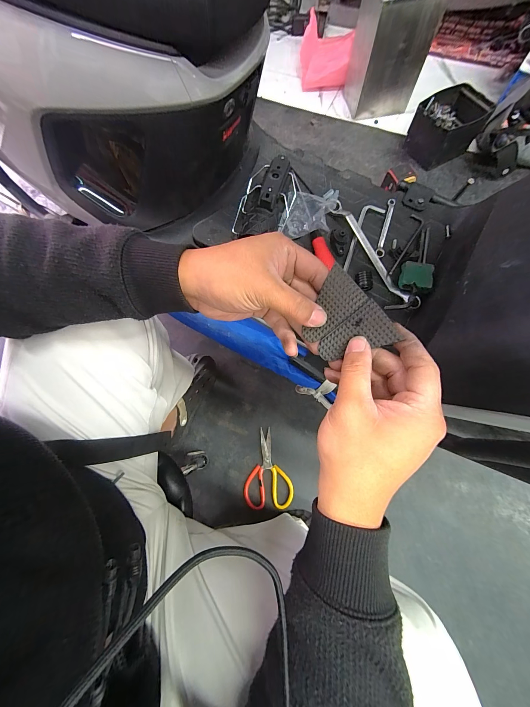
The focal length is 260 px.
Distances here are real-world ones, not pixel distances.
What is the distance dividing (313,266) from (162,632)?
42.8cm

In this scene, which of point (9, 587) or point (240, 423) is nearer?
point (9, 587)

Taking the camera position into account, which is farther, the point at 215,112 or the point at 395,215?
the point at 395,215

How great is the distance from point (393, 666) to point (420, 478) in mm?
625

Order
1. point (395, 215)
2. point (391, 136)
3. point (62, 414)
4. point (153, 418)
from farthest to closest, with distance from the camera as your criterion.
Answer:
point (391, 136), point (395, 215), point (153, 418), point (62, 414)

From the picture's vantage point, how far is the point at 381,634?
6.41 inches

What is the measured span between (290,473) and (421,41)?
1492mm

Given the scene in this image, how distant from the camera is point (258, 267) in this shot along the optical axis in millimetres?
221

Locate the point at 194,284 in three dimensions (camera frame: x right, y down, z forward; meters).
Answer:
(-0.062, -0.060, 0.230)

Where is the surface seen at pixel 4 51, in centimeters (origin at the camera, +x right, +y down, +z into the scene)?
(-31.1, -36.0, 31.1)

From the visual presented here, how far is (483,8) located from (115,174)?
74.51 inches

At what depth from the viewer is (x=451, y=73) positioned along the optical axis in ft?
3.766

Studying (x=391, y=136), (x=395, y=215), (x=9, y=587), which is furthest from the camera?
(x=391, y=136)

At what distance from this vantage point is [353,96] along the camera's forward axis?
3.556 feet

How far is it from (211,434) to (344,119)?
4.431 feet

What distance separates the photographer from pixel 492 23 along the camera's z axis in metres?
1.188

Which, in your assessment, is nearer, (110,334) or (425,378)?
(425,378)

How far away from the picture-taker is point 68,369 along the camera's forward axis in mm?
326

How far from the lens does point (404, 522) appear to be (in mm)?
654

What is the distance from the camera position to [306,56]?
1201 mm

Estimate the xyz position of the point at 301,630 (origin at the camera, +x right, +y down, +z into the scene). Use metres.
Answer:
(0.025, 0.190, 0.179)

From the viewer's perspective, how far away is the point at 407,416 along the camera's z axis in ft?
0.601

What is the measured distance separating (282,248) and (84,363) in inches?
11.19
